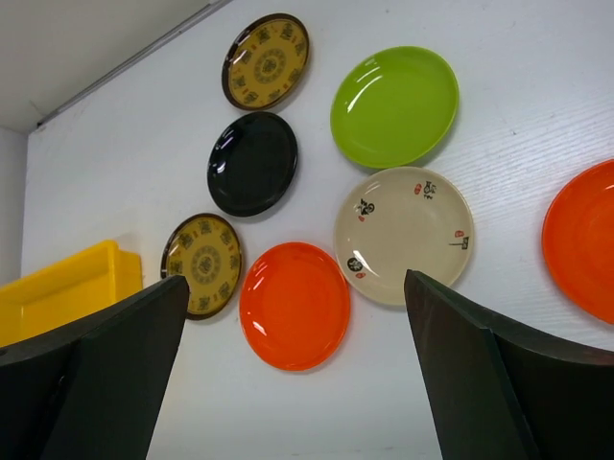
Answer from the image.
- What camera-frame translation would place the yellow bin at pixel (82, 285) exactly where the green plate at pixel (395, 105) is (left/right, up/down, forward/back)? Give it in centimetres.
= right 50.4, up 24.2, back 21.9
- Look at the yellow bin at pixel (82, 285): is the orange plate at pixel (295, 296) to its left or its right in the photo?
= right
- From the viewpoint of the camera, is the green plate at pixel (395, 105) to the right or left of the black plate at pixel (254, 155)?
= right
